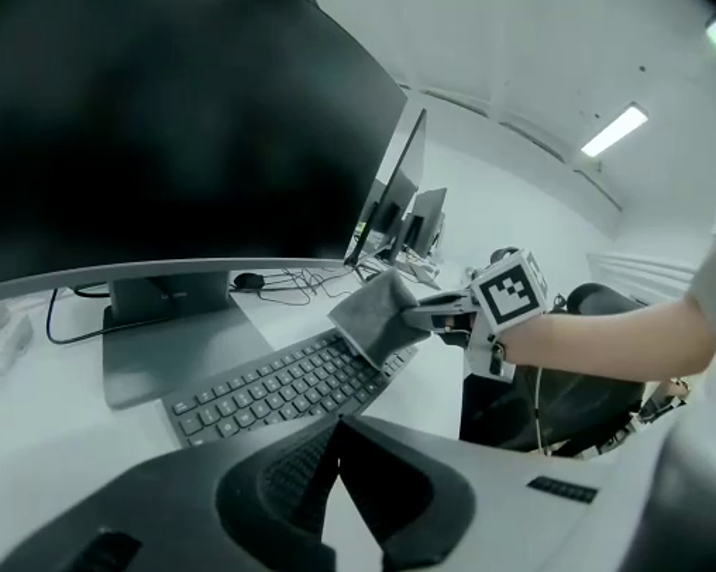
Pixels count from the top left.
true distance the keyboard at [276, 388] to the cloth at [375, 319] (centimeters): 17.7
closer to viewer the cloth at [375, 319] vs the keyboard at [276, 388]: keyboard
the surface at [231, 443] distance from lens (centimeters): 5.8
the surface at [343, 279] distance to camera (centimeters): 68.0
